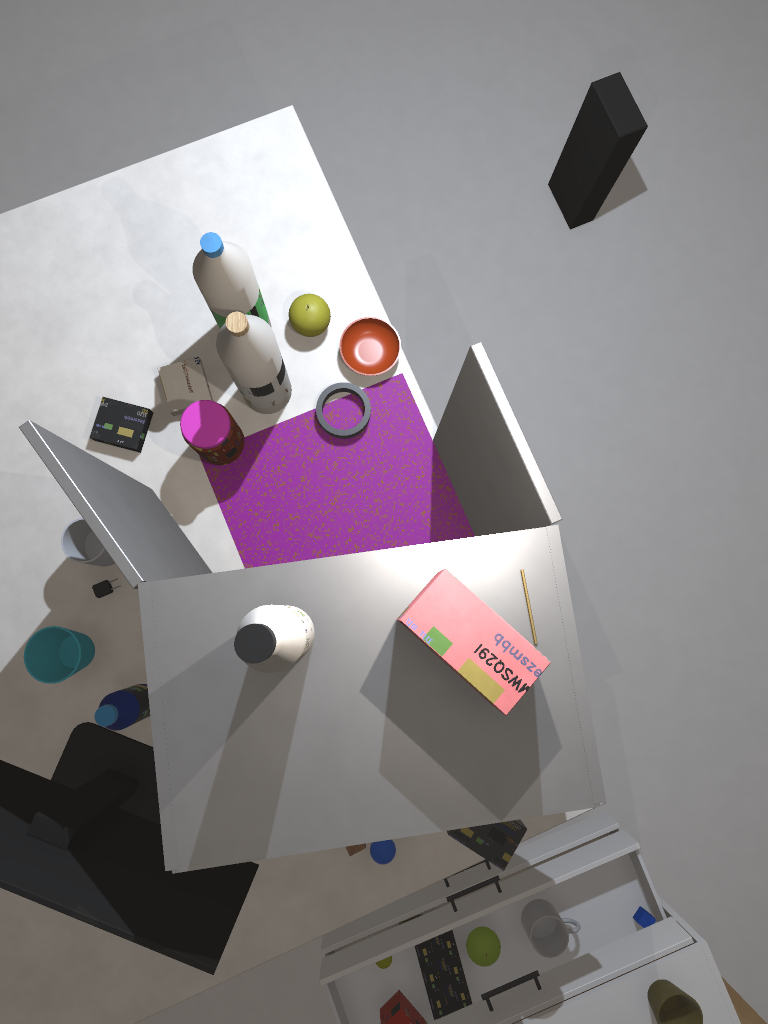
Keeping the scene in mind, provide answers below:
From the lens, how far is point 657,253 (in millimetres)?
2335

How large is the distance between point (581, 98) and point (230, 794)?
248.8cm

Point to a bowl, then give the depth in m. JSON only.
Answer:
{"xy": [370, 346], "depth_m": 1.307}

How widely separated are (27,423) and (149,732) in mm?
623

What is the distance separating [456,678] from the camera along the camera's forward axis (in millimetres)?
775

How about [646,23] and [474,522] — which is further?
[646,23]

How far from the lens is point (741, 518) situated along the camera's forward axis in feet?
7.299

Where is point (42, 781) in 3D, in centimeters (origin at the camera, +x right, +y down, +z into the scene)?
(-52.3, 41.3, 110.4)

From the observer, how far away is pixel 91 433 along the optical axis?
1.250 metres

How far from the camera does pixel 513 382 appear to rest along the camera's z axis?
7.430ft

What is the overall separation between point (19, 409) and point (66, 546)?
29.5 centimetres

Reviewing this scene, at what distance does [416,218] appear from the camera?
2.330 metres

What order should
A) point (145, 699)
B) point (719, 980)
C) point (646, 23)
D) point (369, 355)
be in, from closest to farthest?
point (145, 699) → point (369, 355) → point (719, 980) → point (646, 23)

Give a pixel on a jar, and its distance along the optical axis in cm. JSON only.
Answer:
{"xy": [212, 432], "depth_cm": 114.5}

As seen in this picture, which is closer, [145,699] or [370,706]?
[370,706]

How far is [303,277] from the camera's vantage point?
132.6 centimetres

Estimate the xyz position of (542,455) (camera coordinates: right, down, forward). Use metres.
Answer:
(0.492, -0.175, 2.236)

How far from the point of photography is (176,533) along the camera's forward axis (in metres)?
1.181

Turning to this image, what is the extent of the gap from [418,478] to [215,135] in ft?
2.483
